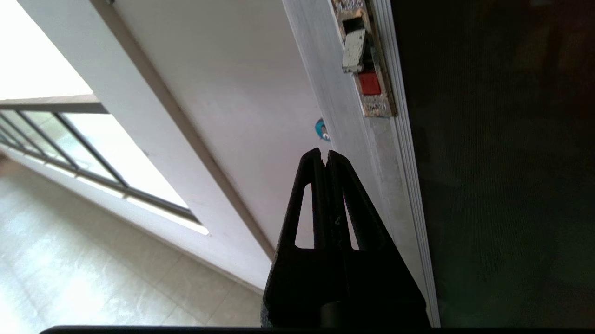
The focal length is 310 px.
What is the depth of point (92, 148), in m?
1.913
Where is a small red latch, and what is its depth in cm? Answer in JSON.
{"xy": [370, 83], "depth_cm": 19.7}
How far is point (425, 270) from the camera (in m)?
0.323
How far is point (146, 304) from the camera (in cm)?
201.4
